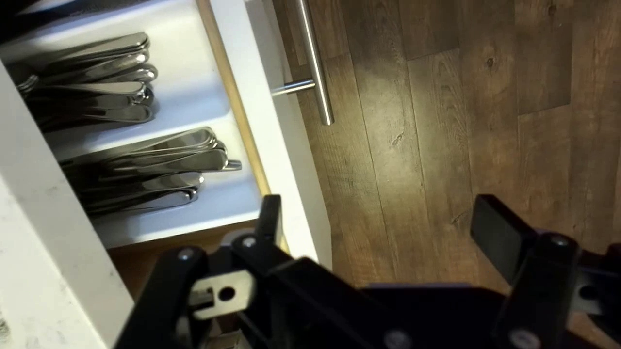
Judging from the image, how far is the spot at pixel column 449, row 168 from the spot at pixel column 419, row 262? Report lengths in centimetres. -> I'd say 37 centimetres.
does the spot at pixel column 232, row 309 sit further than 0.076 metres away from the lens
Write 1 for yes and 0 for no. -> 1
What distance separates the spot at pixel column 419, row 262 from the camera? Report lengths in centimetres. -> It's 128 centimetres away.
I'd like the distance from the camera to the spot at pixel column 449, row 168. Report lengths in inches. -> Approximately 45 inches.
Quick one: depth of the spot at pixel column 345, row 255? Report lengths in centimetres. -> Its depth is about 128 centimetres.
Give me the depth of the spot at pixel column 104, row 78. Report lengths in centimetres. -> 32 centimetres from the camera.
